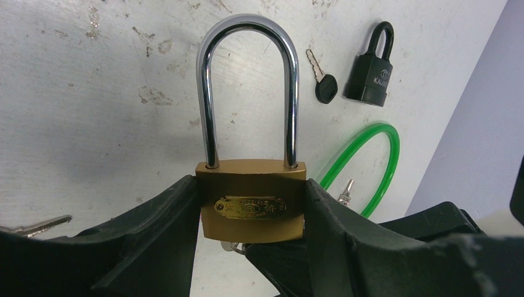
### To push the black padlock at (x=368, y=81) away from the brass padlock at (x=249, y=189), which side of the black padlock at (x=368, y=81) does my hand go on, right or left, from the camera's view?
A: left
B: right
A

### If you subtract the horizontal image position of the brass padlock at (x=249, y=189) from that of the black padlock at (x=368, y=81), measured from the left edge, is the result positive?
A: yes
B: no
A

